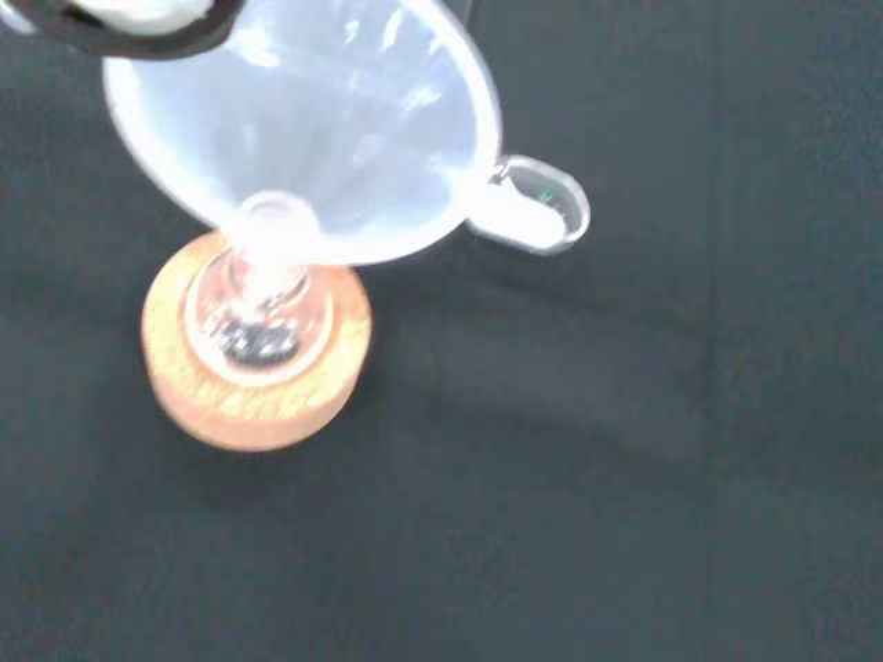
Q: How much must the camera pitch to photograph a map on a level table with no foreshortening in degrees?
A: 29°.
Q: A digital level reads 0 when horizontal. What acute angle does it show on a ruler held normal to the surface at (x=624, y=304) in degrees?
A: 90°.
